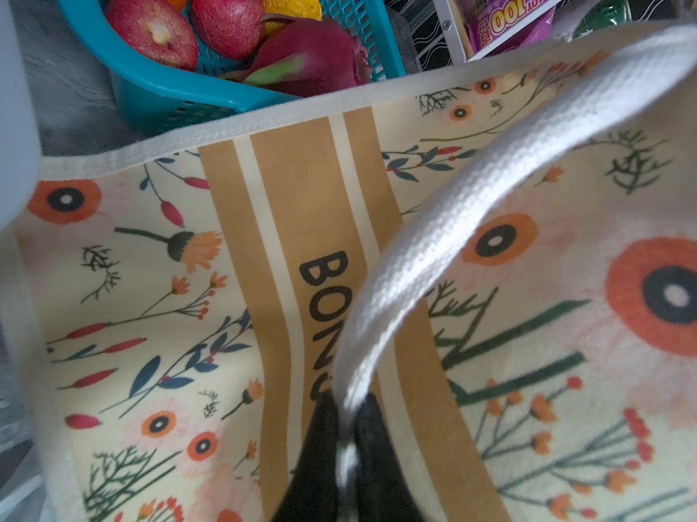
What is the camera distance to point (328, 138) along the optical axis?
0.159m

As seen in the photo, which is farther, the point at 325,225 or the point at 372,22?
the point at 372,22

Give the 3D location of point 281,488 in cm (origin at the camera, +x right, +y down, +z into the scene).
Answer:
(-2.8, 8.7, 12.6)

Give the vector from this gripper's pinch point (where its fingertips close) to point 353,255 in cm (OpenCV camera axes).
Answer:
(0.2, -4.9, 5.8)

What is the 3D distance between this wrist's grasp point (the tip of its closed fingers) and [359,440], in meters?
0.021

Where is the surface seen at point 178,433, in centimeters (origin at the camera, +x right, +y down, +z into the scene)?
(-7.4, 7.0, 13.2)

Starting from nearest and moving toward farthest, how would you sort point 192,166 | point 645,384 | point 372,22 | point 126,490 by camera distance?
point 645,384
point 126,490
point 192,166
point 372,22

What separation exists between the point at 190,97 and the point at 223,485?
16.7cm

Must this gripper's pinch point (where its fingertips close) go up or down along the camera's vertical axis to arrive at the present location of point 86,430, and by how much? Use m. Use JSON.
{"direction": "down", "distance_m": 0.019}

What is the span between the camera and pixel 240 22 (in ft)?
0.769

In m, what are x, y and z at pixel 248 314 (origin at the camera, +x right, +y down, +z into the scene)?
(-0.051, 0.025, 0.152)

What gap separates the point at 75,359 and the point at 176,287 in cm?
4.5

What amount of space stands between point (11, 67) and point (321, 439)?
149mm

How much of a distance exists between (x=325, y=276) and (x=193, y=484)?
10.3cm

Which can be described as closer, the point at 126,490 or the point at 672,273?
the point at 672,273

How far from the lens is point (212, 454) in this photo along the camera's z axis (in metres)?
0.136

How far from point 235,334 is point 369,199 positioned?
95 mm

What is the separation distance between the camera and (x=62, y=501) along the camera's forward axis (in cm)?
12.2

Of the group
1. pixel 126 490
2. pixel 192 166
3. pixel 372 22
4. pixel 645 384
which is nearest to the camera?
pixel 645 384

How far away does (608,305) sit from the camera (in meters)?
0.085

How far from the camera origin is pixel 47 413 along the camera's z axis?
0.121 m

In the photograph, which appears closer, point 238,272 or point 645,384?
point 645,384

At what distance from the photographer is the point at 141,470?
5.01 inches

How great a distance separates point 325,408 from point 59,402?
0.117m

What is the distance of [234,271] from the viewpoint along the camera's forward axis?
0.507ft

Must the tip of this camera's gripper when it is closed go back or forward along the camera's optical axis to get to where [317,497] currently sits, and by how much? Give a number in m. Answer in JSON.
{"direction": "back", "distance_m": 0.037}

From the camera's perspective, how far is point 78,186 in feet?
0.481
